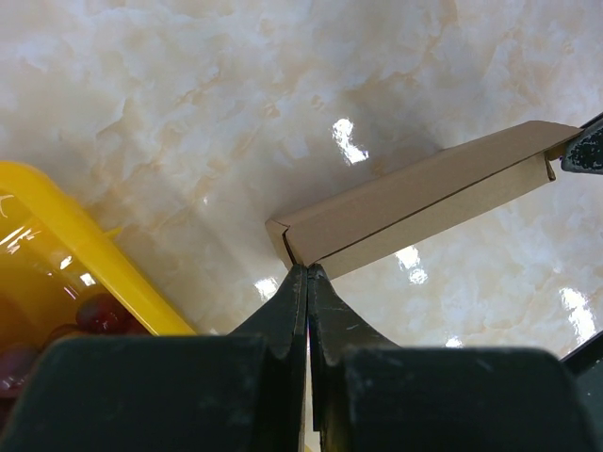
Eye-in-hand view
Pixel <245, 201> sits 22.6 cm from the camera.
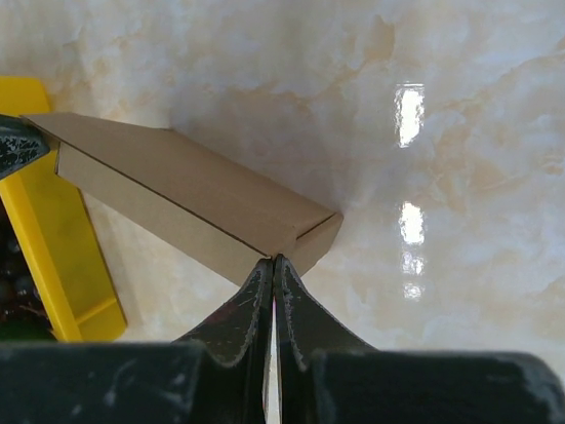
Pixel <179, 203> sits 16.7 cm from the camera.
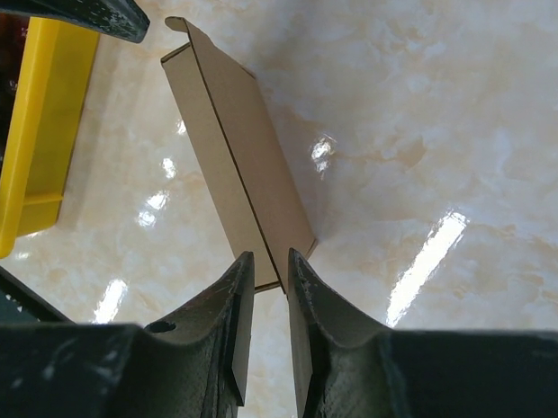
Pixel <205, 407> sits 6.1 cm from the camera.
